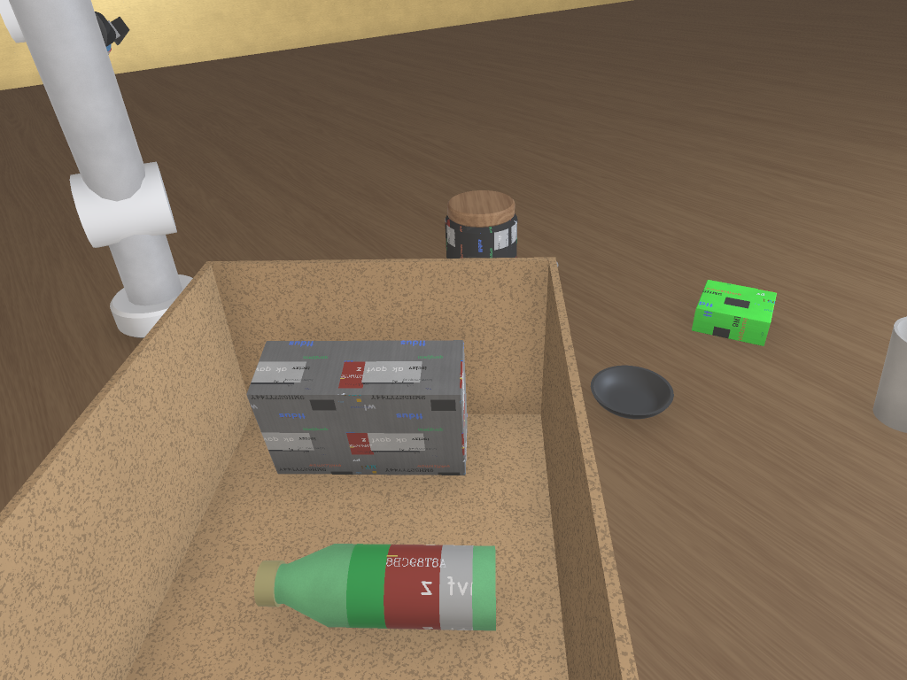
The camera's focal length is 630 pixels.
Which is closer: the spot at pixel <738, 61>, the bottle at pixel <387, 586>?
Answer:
The bottle at pixel <387, 586>
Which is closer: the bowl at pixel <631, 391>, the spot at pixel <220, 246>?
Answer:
The bowl at pixel <631, 391>
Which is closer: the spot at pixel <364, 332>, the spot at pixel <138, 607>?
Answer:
The spot at pixel <138, 607>
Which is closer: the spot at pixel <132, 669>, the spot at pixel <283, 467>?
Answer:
The spot at pixel <132, 669>
